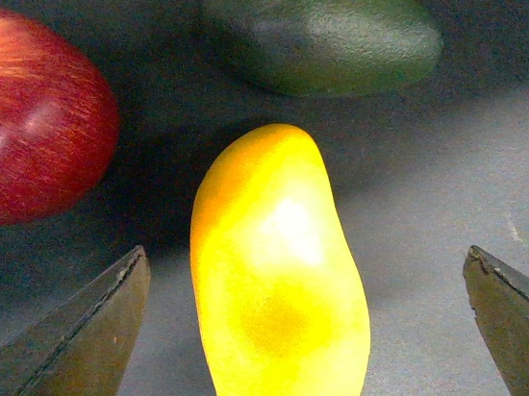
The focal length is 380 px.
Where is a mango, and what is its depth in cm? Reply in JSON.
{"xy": [277, 271], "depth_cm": 12.2}
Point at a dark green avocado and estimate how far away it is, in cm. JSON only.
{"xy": [325, 21], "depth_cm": 13.6}
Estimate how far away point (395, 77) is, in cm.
14.7
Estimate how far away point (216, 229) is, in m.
0.13
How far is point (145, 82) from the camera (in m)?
0.18
